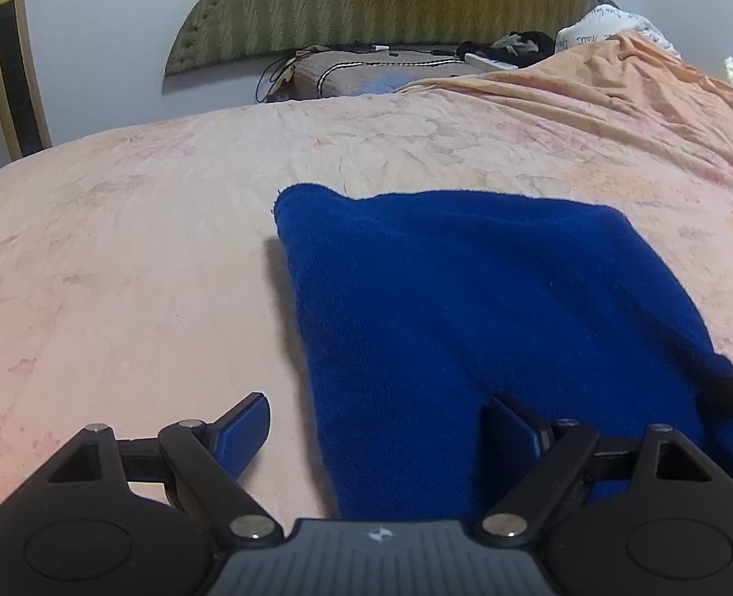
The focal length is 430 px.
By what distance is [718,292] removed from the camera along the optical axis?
0.244m

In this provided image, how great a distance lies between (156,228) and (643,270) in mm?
340

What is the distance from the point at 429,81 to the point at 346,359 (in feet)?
2.017

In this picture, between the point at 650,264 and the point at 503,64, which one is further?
the point at 503,64

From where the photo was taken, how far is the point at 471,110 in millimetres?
548

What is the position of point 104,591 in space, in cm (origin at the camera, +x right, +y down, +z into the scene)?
(-3.7, 4.1, 4.1)

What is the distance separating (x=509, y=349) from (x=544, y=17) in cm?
184.4

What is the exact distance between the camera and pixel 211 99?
1.222 metres

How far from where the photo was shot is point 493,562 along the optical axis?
0.052 metres

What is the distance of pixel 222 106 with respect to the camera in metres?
1.250

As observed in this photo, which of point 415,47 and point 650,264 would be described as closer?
point 650,264

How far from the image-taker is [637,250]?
206 mm

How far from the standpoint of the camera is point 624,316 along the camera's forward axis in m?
0.175

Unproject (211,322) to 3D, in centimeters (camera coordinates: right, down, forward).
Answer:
(-8.8, 1.4, 23.4)

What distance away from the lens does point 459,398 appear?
14.7 cm

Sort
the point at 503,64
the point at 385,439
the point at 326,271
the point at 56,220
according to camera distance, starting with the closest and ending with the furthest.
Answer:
the point at 385,439 < the point at 326,271 < the point at 56,220 < the point at 503,64

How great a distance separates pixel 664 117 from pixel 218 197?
65.3 cm

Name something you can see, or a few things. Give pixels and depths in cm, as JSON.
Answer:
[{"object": "blue cloth", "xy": [475, 316], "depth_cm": 17.6}]
